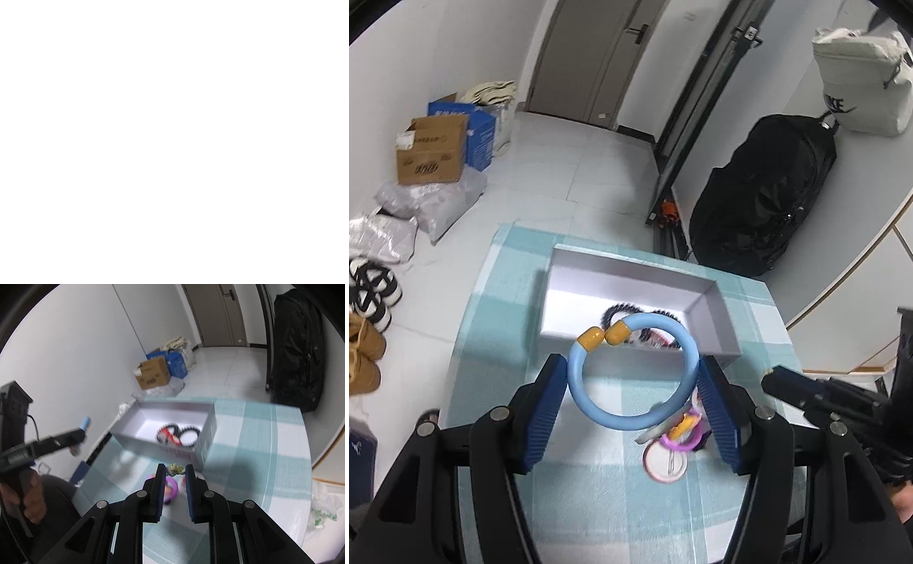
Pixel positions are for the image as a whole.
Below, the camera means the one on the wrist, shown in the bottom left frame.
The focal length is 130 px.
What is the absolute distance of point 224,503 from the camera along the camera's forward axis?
66 mm

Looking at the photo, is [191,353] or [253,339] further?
[253,339]

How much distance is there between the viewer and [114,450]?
294 mm

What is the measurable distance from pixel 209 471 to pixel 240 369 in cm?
140.9

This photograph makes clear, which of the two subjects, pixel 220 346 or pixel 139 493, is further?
pixel 220 346

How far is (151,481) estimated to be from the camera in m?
0.093

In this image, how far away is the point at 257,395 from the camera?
0.866m

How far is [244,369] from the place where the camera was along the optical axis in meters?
1.173

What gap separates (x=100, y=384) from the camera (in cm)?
88.0

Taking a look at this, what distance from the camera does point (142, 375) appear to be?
3.414 ft

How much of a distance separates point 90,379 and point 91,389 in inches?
3.08

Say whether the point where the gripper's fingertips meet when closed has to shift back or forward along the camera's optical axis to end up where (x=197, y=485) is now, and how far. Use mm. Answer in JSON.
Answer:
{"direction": "back", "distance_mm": 43}

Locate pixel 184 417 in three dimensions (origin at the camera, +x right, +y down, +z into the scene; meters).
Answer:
(0.017, -0.032, 0.262)

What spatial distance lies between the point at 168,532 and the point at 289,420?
0.294 meters

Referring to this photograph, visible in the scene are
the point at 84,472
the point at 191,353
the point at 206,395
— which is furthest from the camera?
the point at 191,353

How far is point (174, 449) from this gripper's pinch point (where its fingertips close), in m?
0.048

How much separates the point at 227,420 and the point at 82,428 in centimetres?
25.0

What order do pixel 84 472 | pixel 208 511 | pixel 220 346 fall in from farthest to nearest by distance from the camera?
pixel 220 346 → pixel 84 472 → pixel 208 511

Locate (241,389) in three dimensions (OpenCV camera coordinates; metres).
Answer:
(0.542, -0.365, 0.967)

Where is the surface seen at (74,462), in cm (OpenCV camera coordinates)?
(-78.4, 22.1, 79.2)

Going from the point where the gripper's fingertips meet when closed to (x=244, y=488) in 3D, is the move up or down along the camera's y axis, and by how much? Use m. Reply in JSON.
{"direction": "down", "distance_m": 0.042}

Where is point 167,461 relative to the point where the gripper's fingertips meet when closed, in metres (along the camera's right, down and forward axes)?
(-0.015, 0.009, 0.089)

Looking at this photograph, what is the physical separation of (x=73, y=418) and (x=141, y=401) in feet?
2.660

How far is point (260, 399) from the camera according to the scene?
0.827 meters

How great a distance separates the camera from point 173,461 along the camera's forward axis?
8.24 inches

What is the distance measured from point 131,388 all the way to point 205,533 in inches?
48.60

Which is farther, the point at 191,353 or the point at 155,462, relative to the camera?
the point at 191,353
